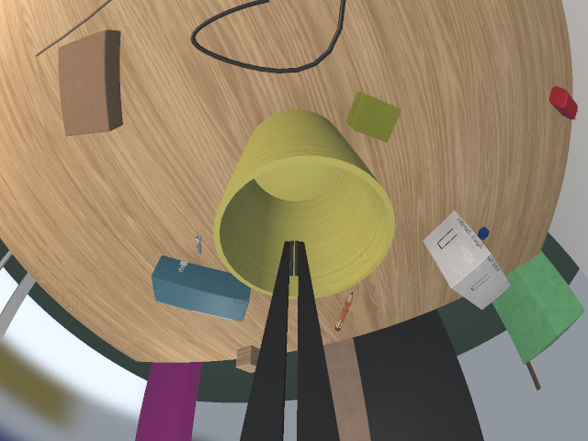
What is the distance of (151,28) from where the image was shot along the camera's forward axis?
0.124 metres

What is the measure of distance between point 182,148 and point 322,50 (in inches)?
5.63

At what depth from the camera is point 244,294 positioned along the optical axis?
26.4 cm

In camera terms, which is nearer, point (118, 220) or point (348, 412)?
point (118, 220)

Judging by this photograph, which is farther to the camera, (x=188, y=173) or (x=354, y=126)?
(x=188, y=173)

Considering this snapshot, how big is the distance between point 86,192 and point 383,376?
1.401 m

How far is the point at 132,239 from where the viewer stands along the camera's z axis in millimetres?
248

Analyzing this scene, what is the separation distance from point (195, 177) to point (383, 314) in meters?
0.347

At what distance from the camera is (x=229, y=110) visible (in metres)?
0.174

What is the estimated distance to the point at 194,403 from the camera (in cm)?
121.5

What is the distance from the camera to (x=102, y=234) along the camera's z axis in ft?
0.797

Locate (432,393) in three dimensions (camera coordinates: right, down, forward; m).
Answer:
(0.696, 0.871, 0.833)

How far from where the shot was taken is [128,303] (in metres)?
0.333

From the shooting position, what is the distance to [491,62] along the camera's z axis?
138mm

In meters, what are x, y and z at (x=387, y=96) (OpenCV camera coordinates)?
(0.078, -0.103, 0.170)

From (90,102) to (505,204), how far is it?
0.483 metres

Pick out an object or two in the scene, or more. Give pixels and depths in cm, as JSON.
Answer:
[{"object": "mug", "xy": [302, 207], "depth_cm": 21.3}, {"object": "pencil", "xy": [344, 312], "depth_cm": 33.0}, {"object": "box", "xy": [199, 288], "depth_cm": 24.7}, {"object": "bolt", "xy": [198, 243], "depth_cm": 24.7}, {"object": "nut", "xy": [483, 232], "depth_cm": 25.2}, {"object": "cube", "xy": [372, 117], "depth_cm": 15.4}]

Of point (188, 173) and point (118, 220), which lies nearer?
point (188, 173)
